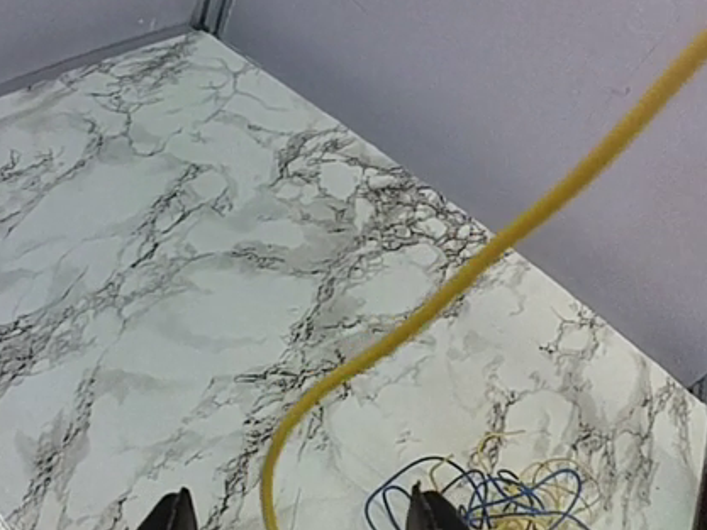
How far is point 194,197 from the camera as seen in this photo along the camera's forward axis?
436 millimetres

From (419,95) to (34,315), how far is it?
430mm

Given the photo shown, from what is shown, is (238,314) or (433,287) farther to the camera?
(433,287)

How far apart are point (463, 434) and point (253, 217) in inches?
9.03

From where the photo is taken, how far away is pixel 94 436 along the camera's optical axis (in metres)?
0.29

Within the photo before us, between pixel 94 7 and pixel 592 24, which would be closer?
pixel 592 24

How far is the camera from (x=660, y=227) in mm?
511

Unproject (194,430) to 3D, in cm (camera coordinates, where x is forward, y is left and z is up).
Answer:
(31.7, 9.1, -9.8)

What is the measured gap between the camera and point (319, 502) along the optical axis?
31.7 centimetres

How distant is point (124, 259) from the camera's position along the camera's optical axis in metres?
0.37

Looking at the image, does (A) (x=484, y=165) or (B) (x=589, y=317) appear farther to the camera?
(A) (x=484, y=165)

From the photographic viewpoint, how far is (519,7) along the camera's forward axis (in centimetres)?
47.9

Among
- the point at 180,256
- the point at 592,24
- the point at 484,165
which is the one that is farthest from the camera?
the point at 484,165

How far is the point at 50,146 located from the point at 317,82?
325 millimetres

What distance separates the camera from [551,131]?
0.53 meters

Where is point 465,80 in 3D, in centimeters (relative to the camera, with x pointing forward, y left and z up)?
(54.5, -11.4, 18.2)

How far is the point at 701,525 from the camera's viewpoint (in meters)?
0.40

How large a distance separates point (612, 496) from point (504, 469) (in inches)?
4.28

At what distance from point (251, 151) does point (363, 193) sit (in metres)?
0.11

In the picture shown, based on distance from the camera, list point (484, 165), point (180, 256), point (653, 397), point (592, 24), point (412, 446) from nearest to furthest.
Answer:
point (412, 446) → point (180, 256) → point (592, 24) → point (653, 397) → point (484, 165)

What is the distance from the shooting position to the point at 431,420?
0.38 meters

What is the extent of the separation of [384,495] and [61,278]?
249 mm

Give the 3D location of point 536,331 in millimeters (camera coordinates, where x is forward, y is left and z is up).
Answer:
(482, -160, -58)
